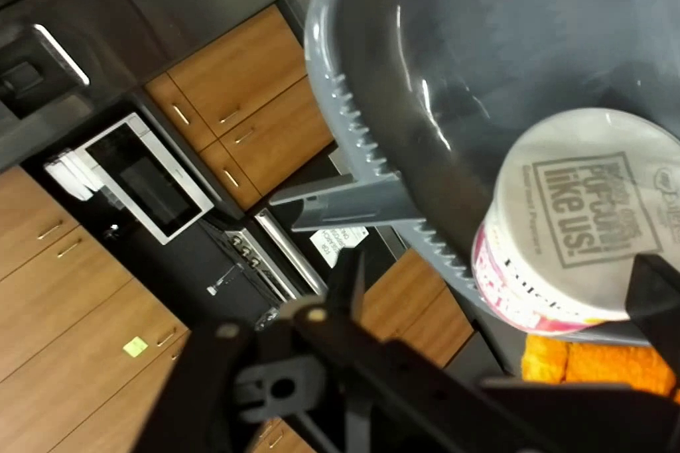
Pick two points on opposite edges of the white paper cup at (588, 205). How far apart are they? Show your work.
Physical size ≈ 8.2 cm
Opposite edges: (567, 111), (615, 321)
Size in the image = sqrt((615 - 567)^2 + (321 - 111)^2) = 215 px
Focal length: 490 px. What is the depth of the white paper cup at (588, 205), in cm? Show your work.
Distance from the camera = focal length * physical size / size in the image = 490 * 8.2 / 215 = 18.7 cm
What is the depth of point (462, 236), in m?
0.26
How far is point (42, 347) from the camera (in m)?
1.89
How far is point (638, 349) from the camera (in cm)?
22.5
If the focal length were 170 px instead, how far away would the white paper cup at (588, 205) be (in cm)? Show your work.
Distance from the camera = focal length * physical size / size in the image = 170 * 8.2 / 215 = 6.5 cm
